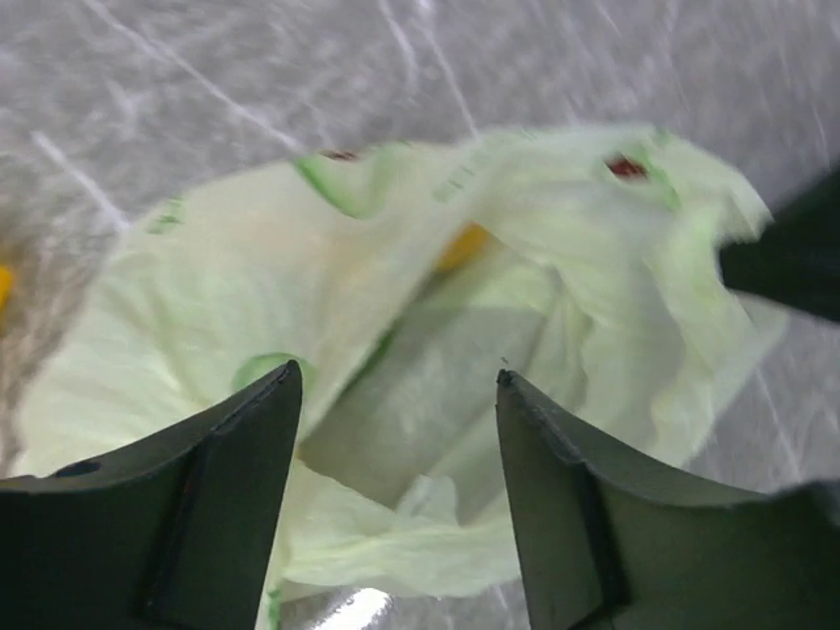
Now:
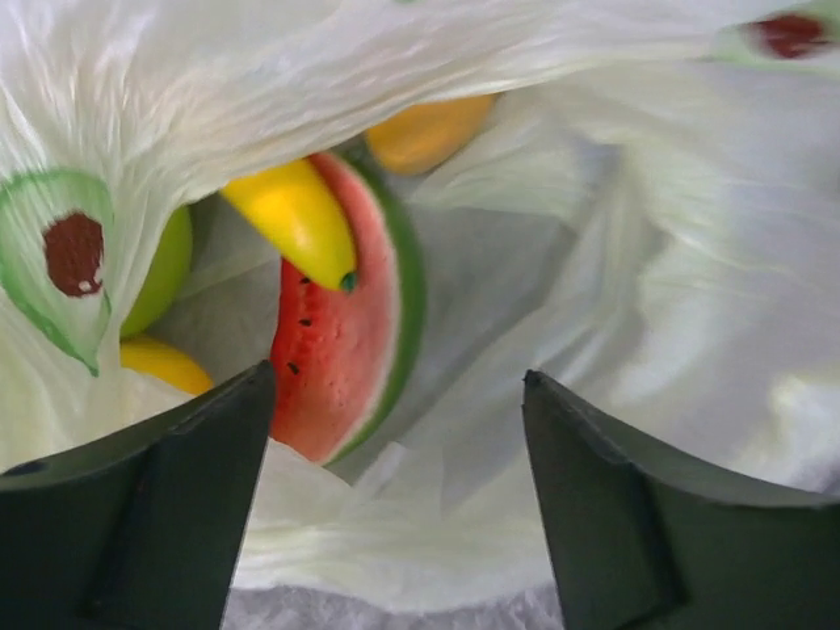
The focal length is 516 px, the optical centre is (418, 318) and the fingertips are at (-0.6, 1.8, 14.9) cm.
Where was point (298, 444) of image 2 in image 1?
[360, 487]
